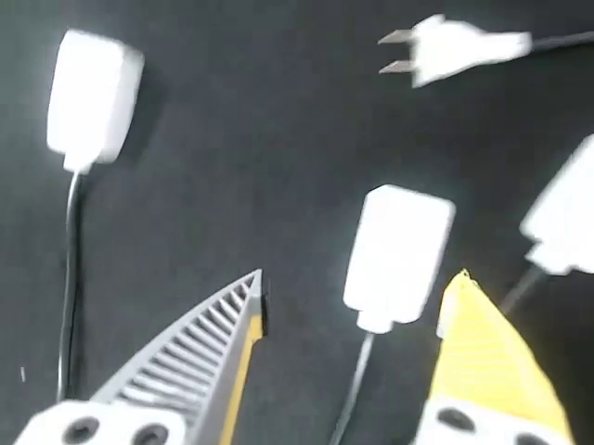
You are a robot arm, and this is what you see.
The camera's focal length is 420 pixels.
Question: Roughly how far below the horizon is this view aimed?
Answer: 81°

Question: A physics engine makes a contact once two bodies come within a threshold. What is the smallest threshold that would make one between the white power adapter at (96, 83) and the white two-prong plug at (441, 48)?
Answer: 112 mm

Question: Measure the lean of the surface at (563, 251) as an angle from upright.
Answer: 55°

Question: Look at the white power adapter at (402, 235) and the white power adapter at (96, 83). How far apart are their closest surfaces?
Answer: 118 mm

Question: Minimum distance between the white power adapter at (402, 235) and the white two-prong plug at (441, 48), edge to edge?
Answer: 46 mm

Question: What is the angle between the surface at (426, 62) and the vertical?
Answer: 71°

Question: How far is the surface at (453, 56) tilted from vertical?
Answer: 87°

